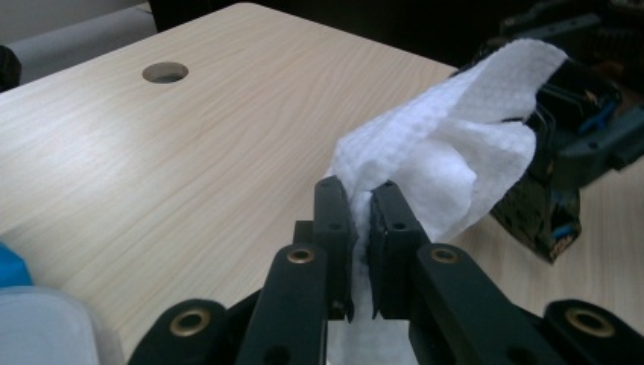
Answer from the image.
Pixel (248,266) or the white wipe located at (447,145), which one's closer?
The white wipe located at (447,145)
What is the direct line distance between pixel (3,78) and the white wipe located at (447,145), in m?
~1.032 meters
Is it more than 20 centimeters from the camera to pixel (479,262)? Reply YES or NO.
YES
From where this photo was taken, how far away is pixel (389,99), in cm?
~38.6 centimeters
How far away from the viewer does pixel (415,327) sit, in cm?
~7.4 centimeters
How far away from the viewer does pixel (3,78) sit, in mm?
~756 millimeters
